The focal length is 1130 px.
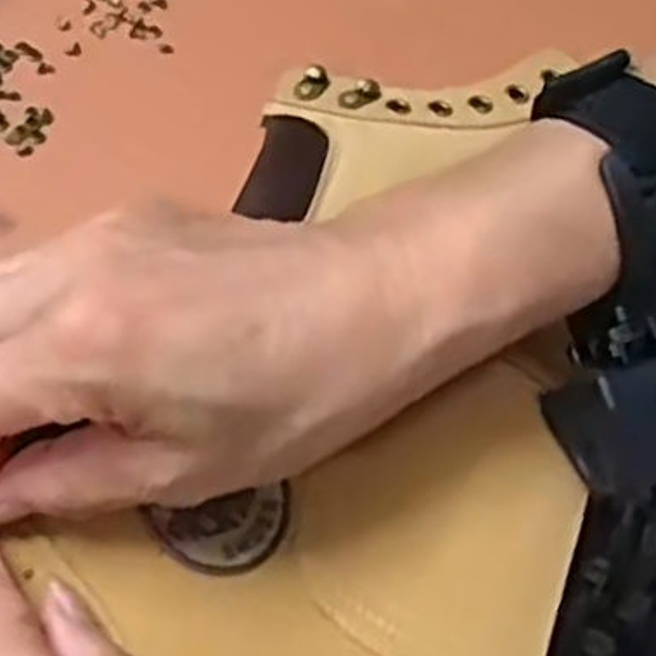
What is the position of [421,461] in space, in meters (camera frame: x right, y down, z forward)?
(0.024, 0.034, 0.310)

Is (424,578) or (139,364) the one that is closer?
(139,364)

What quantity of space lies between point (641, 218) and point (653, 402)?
47 mm

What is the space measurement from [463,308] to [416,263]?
0.015m

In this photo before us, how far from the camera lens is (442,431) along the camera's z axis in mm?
312

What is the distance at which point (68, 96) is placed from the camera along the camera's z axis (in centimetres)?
39.7

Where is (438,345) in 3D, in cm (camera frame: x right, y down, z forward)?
(2.5, 0.3, 26.2)

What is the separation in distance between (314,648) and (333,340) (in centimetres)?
8.2

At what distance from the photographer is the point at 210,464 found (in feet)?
0.853

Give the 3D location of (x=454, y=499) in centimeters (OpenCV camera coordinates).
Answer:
(3.2, 4.3, 30.5)

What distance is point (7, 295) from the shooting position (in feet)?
0.850

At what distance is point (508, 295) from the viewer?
0.265 m

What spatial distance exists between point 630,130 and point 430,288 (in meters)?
0.061

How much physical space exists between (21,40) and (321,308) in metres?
0.216

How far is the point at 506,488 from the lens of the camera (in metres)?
0.304

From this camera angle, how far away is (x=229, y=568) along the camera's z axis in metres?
0.296

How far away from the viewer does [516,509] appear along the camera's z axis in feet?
0.995

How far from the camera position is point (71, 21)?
420 mm

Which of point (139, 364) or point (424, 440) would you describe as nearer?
point (139, 364)

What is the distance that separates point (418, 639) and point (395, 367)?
7.4cm
